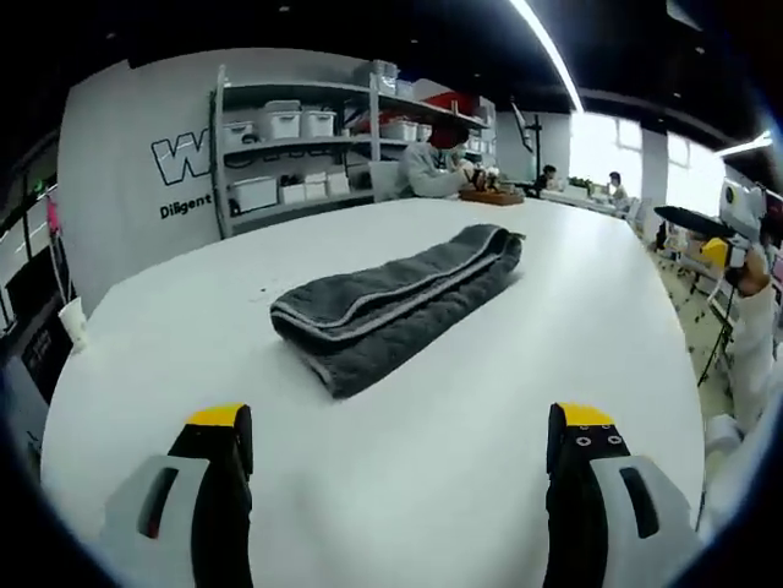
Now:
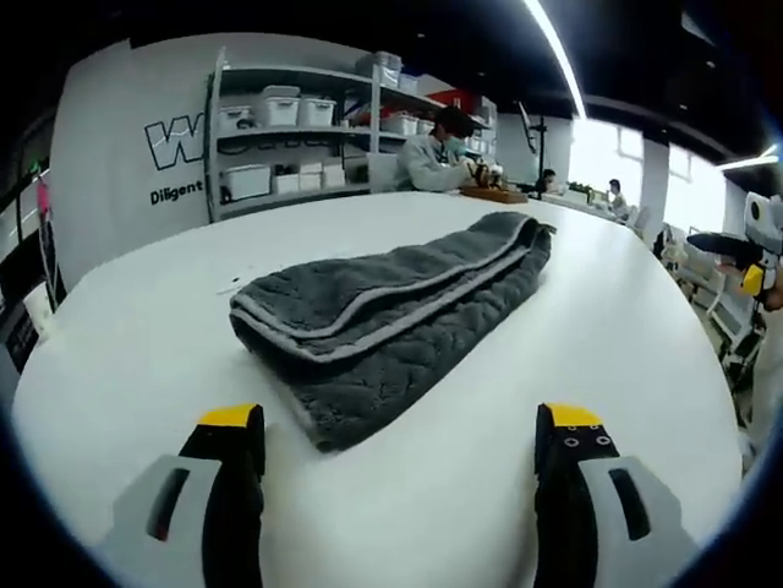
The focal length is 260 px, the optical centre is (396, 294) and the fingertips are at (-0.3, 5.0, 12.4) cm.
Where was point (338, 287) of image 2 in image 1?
[344, 294]
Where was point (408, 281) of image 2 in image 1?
[393, 287]
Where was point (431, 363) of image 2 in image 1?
[406, 342]
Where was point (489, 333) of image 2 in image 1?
[456, 324]
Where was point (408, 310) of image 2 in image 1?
[391, 308]
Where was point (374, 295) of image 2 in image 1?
[369, 299]
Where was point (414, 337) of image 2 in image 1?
[394, 326]
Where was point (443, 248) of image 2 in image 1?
[425, 259]
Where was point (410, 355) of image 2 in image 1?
[391, 337]
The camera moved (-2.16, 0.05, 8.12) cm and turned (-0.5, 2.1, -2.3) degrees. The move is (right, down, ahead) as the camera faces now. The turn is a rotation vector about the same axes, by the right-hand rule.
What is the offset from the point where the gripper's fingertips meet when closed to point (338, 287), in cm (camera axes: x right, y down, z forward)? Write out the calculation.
Same point in image 1: (344, 294)
Lens distortion: small
With the camera's turn undone = (344, 294) rotated by (0.5, -2.1, 2.3) degrees = (334, 289)
Parallax in x = 334 - 338 = -4 px, too small to triangulate
Depth: about 16.6 cm
Right of the camera = (x - centre x) * depth / focal length = (338 - 396) * 16.6 / 260 = -3.7 cm
Down from the camera = (y - centre y) * depth / focal length = (287 - 294) * 16.6 / 260 = -0.4 cm
From the fingertips = (right, down, depth) - fingertips = (-3.7, -0.4, 16.6) - (-0.3, 5.0, 12.4) = (-3.4, -5.4, 4.2) cm
Would the fingertips close on that exact spot? no
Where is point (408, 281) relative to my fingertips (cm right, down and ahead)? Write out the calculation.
Same point in image 1: (393, 287)
Lens distortion: small
With the camera's turn undone = (393, 287) rotated by (0.5, -2.1, 2.3) degrees = (384, 284)
Parallax in x = 384 - 408 = -24 px
Pixels from centre = 384 - 396 = -12 px
Depth = (focal length * move right - pixels from centre * move ahead) / parallax = (260 * (-2.16) - (-12) * 8.12) / (-24) = (-561.6 - (-97.44)) / (-24) = -464.16 / (-24) = 19.3 cm
Right of the camera = (x - centre x) * depth / focal length = (408 - 396) * 19.3 / 260 = 0.9 cm
Down from the camera = (y - centre y) * depth / focal length = (281 - 294) * 19.3 / 260 = -1.0 cm
From the fingertips = (right, down, depth) - fingertips = (0.9, -1.0, 19.3) - (-0.3, 5.0, 12.4) = (1.2, -6.0, 6.9) cm
Would the fingertips close on that exact spot? no
